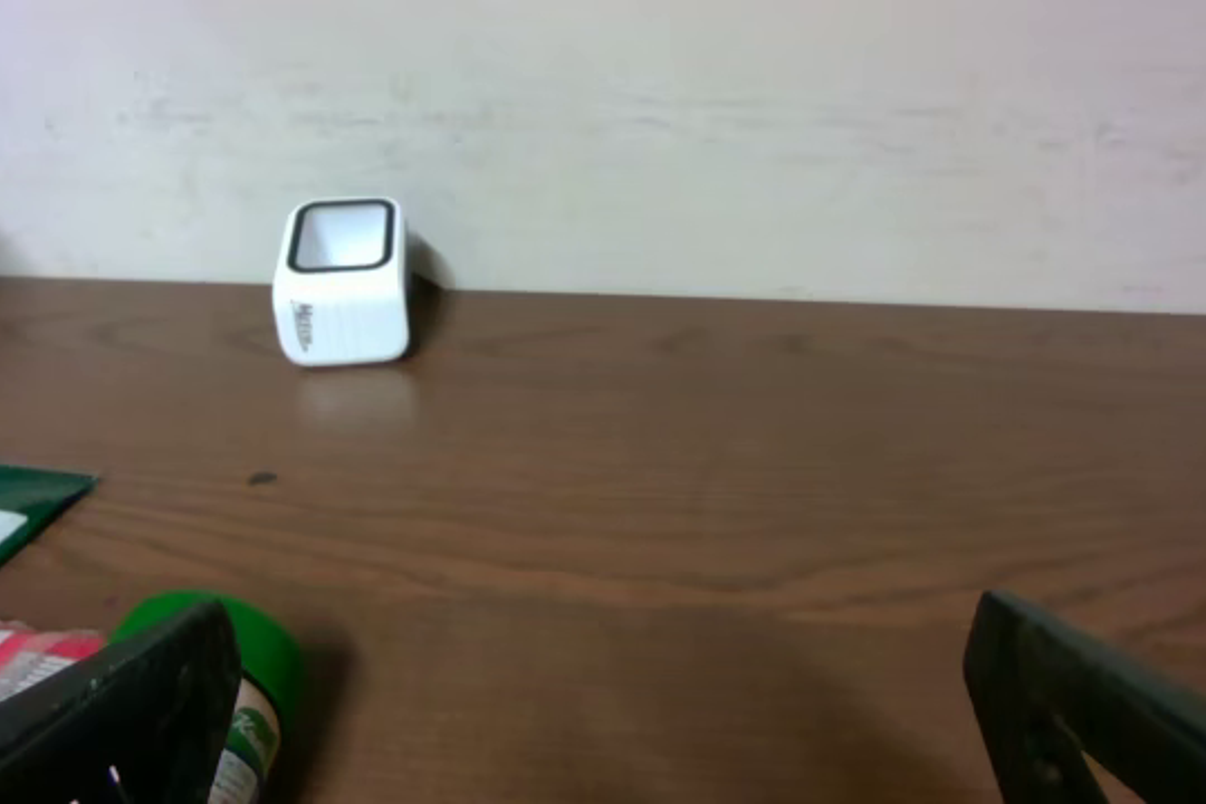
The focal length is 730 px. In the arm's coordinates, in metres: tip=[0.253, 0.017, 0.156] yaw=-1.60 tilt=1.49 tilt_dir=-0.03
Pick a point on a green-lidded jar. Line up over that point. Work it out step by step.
Green-lidded jar: at (273, 671)
Going straight down, the gripper lands: below the picture
Gap right in the picture ≈ -0.109 m
Gap up in the picture ≈ 0.097 m
Picture right, in the arm's axes = (cos(yaw), sin(yaw)) = (cos(-1.60), sin(-1.60)) = (-0.029, -1.000)
Picture up, in the arm's axes = (-sin(yaw), cos(yaw)) = (1.000, -0.029)
Move = gap right × picture right + gap up × picture up = -0.109 × (-0.029, -1.000) + 0.097 × (1.000, -0.029) = (0.100, 0.106) m
Goal = tip + move = (0.253, 0.017) + (0.100, 0.106) = (0.353, 0.123) m
Distance to move = √(0.100² + 0.106²) = 0.146 m
Lined up before moving (within 0.02 m)? 0.146 ≥ 0.02, so no
